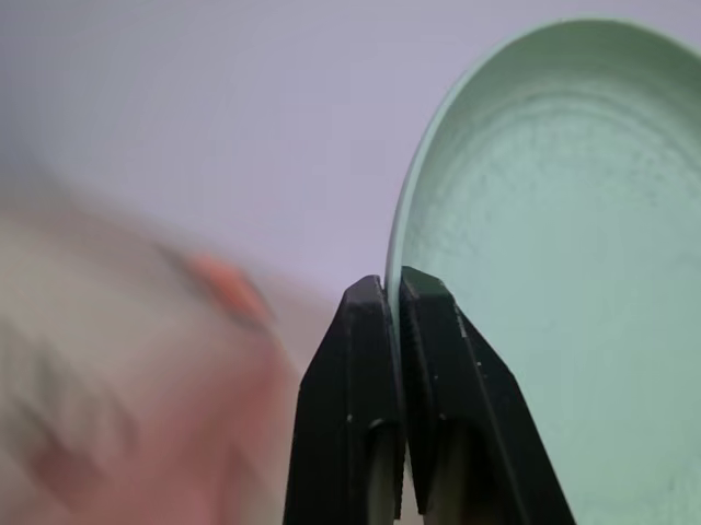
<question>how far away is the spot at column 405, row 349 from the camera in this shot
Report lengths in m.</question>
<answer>Roughly 0.078 meters</answer>
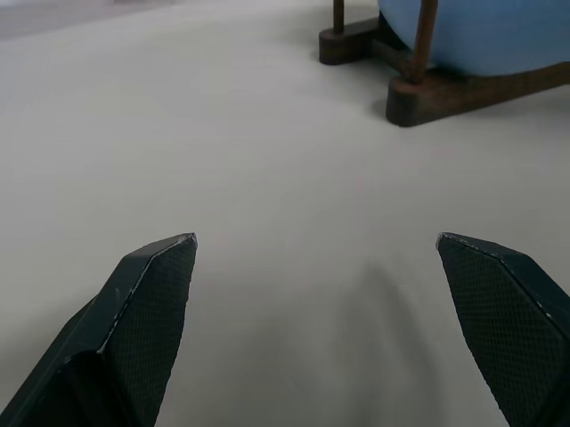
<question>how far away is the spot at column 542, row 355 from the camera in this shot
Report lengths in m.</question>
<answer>Roughly 0.060 meters</answer>
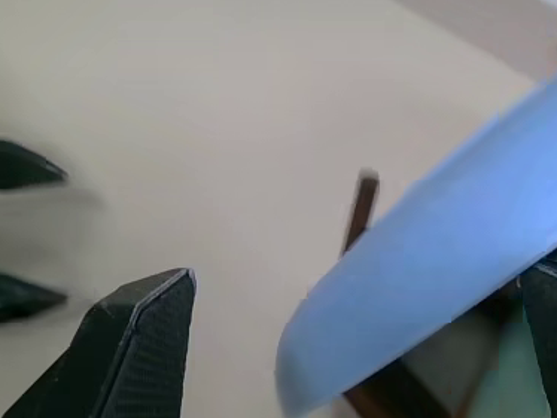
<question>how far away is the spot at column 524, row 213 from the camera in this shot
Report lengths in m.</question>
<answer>Roughly 0.091 meters</answer>
